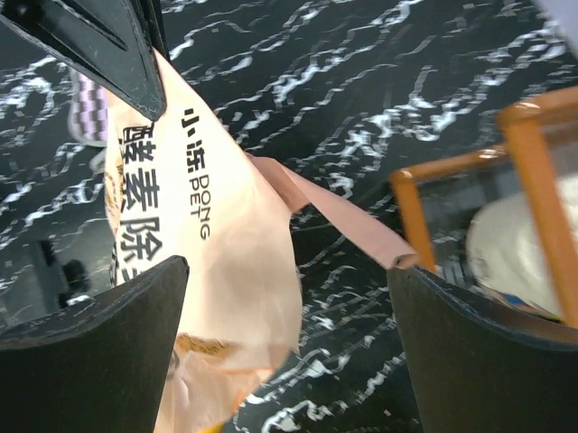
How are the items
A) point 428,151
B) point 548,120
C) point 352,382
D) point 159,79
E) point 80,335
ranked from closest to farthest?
point 80,335
point 159,79
point 548,120
point 352,382
point 428,151

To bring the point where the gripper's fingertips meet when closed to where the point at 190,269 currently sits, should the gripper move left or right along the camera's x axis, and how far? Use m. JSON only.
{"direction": "left", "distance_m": 0.047}

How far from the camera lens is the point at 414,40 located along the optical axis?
1.353 feet

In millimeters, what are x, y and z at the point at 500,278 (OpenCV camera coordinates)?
(177, 49, 298)

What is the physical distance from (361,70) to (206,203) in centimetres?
31.7

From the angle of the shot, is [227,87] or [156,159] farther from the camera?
[227,87]

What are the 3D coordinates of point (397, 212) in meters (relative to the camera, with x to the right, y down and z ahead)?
(0.115, -0.009, 0.387)

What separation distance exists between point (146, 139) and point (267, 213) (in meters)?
0.08

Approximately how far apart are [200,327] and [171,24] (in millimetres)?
394

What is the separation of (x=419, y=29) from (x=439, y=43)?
0.03 metres

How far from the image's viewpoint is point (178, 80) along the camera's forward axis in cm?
17.7

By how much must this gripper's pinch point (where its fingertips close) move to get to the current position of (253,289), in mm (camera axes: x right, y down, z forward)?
(-16, 12, 14)

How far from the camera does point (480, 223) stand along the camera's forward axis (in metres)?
0.34

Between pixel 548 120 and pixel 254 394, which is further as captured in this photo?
pixel 254 394

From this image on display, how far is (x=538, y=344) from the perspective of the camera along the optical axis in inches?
2.39

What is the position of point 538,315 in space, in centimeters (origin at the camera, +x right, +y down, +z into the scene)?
(21.3, 8.2, 30.2)

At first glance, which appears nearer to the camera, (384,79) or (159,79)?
(159,79)

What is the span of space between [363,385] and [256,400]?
0.368 ft

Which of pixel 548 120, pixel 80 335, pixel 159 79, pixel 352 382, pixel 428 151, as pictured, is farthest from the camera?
pixel 428 151

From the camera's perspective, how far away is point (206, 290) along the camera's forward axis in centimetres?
16.4

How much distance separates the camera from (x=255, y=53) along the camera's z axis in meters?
0.41

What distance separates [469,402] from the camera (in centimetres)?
8.3

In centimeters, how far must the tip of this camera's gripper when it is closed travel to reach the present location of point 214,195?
4.9

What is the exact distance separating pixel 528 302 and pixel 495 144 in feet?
0.64

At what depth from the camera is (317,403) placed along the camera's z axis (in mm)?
363

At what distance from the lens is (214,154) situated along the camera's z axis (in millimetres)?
164

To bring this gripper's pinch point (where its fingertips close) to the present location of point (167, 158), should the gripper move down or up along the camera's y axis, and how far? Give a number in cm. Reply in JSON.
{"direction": "up", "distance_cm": 5.1}
